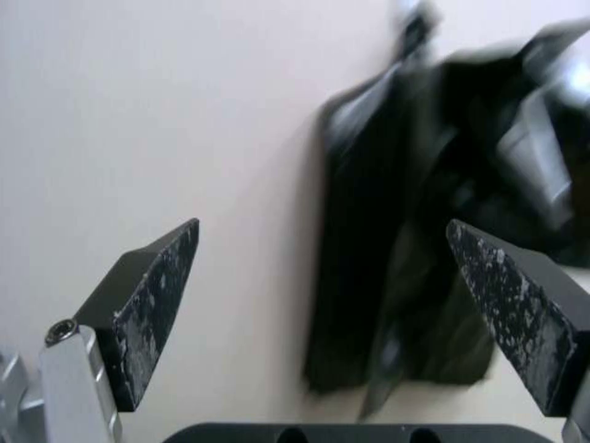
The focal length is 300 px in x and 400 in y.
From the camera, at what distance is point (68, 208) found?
1.189ft

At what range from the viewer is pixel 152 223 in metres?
0.386

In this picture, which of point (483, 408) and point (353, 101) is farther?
point (483, 408)

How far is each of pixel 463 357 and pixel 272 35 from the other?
453 millimetres

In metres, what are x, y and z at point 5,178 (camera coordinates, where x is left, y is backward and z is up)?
(0.341, -0.346, 0.039)

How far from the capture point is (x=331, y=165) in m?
0.384

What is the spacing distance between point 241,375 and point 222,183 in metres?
0.203

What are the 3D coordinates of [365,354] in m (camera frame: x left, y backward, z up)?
(-0.097, -0.421, -0.138)

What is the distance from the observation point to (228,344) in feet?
1.361

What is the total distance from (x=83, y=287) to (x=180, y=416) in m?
0.176

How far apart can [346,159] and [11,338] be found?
0.434m

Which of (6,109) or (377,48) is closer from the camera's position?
(6,109)

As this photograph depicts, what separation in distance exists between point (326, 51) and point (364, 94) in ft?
0.266

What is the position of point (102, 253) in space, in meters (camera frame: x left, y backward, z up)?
(0.243, -0.372, -0.028)

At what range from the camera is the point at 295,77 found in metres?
0.426

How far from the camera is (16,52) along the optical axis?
0.347 meters

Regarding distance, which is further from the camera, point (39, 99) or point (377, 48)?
point (377, 48)

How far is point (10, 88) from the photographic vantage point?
34.6cm

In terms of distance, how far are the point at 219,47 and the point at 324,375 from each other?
0.358 metres

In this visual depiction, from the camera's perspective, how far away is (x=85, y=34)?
1.190 ft

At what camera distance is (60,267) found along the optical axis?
0.361m
